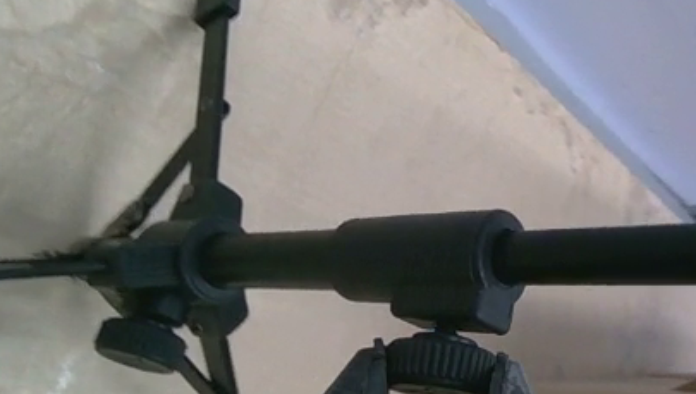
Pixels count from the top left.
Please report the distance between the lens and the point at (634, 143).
about 0.615 meters
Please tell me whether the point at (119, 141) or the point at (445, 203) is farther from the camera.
the point at (445, 203)
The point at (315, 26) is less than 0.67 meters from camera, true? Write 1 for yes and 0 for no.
1
